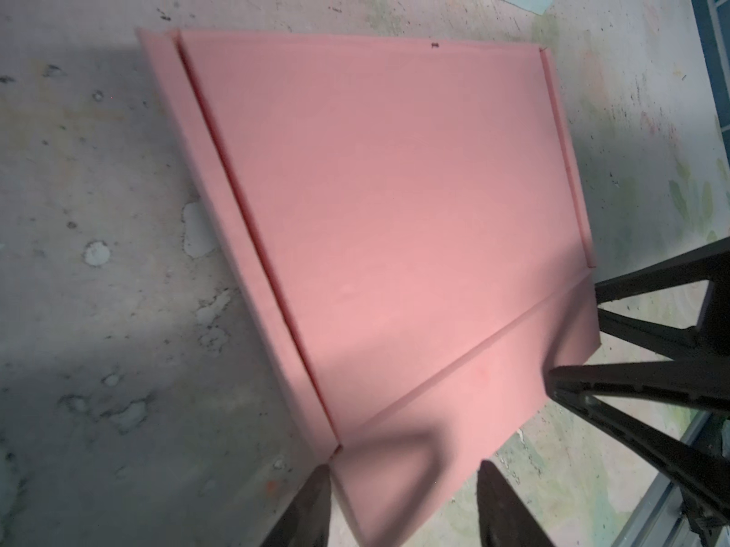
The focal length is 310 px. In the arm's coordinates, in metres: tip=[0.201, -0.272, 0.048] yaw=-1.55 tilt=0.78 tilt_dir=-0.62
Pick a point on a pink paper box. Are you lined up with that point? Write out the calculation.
Pink paper box: at (382, 160)
Going straight down, the gripper lands at: (394, 473)
Offset right in the picture ≈ -0.009 m
Offset up in the picture ≈ 0.092 m
Picture right, in the arm's axes = (cos(yaw), sin(yaw)) = (cos(-1.55), sin(-1.55)) = (0.021, -1.000)
Picture up, in the arm's axes = (-sin(yaw), cos(yaw)) = (1.000, 0.021)
Move = offset right × picture right + offset up × picture up = -0.009 × (0.021, -1.000) + 0.092 × (1.000, 0.021) = (0.092, 0.011) m
New position = tip + move = (0.201, -0.272) + (0.092, 0.011) = (0.293, -0.261) m
Distance to move = √(0.092² + 0.011²) = 0.093 m
Lined up (within 0.02 m)? 0.093 ≥ 0.02, so no
